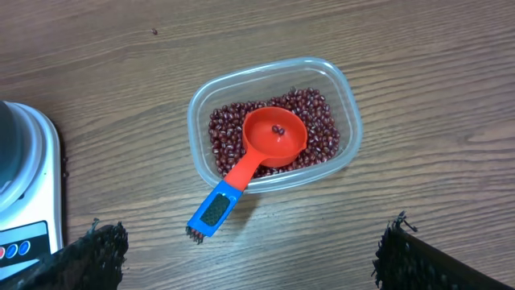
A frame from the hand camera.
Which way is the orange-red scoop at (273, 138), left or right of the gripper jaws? I'd say right.
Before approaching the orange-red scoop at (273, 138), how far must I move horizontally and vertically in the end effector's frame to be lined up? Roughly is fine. Shift 2 cm right and 4 cm down.
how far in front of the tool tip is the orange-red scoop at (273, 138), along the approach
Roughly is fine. Around 19 cm to go.
